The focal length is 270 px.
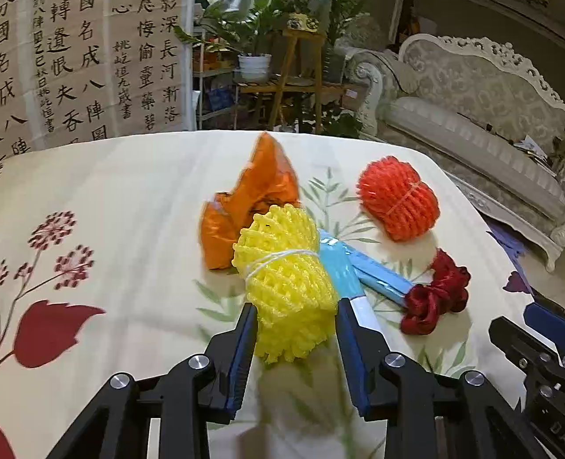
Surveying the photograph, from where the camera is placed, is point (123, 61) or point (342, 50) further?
point (342, 50)

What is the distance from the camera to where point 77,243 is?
176 mm

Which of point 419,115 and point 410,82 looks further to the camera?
point 410,82

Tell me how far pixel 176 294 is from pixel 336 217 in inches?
5.55

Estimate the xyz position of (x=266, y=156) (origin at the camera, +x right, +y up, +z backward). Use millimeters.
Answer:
(-10, 45, -163)

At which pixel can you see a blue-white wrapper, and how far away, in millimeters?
(350,273), 169 millimeters

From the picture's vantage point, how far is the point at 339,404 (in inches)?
4.51

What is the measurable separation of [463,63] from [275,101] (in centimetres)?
155.3

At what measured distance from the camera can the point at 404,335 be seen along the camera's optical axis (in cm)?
14.6

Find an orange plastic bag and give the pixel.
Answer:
(257, 198)

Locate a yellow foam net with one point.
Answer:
(288,287)

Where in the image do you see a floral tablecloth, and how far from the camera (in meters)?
[116,212], 0.208 meters

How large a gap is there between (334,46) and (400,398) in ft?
4.896

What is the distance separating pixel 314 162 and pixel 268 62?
1.064m

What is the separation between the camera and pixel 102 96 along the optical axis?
69.9 cm

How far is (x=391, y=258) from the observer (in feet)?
0.639

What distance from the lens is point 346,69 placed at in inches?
57.76

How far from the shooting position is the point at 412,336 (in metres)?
0.146

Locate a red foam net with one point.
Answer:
(398, 198)

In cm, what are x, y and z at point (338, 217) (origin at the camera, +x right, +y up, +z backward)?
(4.8, 1.0, -22.6)

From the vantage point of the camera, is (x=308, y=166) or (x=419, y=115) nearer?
(x=308, y=166)

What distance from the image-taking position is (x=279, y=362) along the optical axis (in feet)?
0.431
